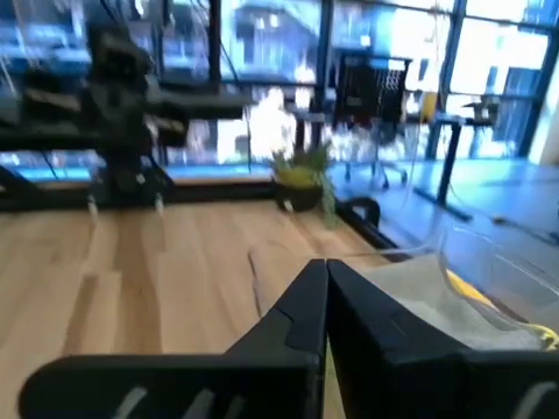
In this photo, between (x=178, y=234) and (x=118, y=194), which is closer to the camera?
(x=178, y=234)

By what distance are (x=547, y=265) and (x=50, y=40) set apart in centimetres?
398.6

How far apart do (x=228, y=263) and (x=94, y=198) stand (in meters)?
0.298

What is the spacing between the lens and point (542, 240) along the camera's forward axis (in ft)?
9.381

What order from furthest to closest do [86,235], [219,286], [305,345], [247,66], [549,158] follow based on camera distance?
[549,158] > [247,66] > [86,235] > [219,286] > [305,345]

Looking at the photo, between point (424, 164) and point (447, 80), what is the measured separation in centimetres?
91.9

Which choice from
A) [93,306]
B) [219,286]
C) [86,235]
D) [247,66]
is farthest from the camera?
[247,66]

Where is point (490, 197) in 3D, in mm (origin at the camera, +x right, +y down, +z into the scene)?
(2106, -122, 3695)

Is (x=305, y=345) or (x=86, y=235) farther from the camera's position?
(x=86, y=235)

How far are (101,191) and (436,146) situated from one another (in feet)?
13.113

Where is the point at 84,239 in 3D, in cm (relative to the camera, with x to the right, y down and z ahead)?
(-27.4, 4.2, 53.6)

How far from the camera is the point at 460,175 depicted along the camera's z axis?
4.371 metres

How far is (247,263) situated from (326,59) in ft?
11.110

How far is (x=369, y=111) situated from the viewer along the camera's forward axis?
2575 millimetres

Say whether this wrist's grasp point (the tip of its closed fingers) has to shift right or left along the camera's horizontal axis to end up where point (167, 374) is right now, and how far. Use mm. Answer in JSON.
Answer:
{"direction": "left", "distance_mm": 24}

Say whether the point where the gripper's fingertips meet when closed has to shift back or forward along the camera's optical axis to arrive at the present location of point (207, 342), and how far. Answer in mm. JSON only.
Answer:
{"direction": "forward", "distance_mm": 257}

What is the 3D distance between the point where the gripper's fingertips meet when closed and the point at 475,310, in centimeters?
28.2

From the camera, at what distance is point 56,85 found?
0.439m

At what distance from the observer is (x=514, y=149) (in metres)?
4.716

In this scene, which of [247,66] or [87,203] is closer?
[87,203]

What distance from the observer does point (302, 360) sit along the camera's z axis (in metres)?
0.037

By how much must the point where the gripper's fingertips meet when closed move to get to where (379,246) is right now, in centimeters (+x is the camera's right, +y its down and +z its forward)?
(14.1, 3.8, 47.3)

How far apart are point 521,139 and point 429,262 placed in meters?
5.281

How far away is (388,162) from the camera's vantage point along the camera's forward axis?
12.361 ft

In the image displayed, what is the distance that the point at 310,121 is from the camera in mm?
3127

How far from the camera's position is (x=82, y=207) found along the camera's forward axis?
64.4 centimetres

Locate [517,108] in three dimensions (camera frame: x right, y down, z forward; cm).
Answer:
(290.0, -122.8, 450.0)
